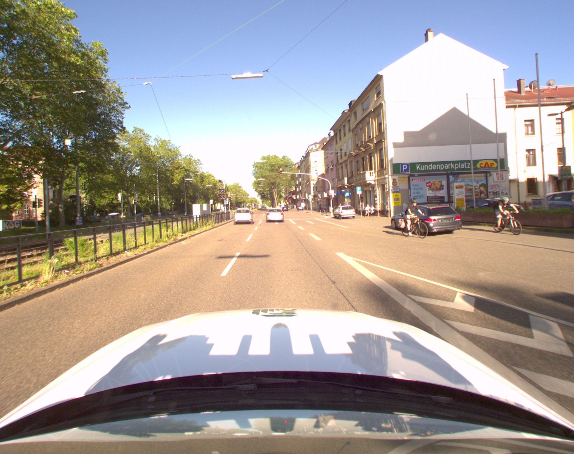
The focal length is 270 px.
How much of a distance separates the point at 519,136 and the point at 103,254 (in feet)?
139

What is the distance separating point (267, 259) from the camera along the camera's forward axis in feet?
26.3

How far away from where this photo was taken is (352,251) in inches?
365

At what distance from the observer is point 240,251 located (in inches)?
369

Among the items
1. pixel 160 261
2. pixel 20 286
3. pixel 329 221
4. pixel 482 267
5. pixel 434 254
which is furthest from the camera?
pixel 329 221

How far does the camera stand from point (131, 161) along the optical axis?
47.4 metres

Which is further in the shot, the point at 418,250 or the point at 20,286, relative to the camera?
the point at 418,250

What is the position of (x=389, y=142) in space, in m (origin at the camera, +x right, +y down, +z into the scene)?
(9.89, -8.09, 26.59)

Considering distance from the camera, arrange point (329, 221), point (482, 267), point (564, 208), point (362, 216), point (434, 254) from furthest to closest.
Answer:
point (362, 216), point (329, 221), point (564, 208), point (434, 254), point (482, 267)

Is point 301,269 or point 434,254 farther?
point 434,254

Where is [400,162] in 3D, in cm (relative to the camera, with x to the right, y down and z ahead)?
(1090, -624, 2673)

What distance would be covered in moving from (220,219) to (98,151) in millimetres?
16980

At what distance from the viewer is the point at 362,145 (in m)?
33.1

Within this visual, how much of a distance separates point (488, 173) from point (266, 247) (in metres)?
27.1

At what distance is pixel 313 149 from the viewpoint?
69959 millimetres

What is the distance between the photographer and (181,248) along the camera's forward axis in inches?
400

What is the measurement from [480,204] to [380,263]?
1673 cm

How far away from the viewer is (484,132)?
27.1 metres

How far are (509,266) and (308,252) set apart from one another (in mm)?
5153

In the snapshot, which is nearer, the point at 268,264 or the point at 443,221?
the point at 268,264

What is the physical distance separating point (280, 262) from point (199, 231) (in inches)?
385

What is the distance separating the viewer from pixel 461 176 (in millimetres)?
27199

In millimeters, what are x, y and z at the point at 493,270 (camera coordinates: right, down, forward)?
(4677, 952, 6605)
